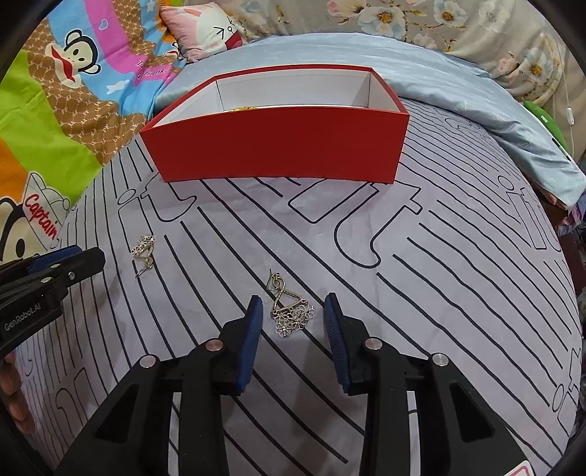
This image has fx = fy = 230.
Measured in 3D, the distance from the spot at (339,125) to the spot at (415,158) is 10.7 cm.
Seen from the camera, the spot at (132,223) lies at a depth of 18.1 cm.
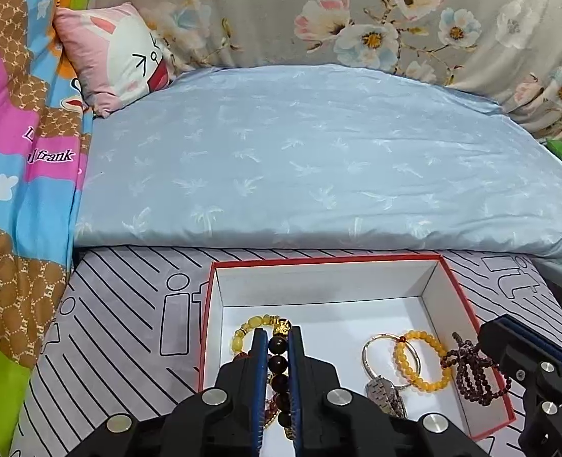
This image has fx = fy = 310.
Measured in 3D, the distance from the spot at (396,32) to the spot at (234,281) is 100.7 cm.
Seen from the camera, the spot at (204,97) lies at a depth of 75.1 cm.
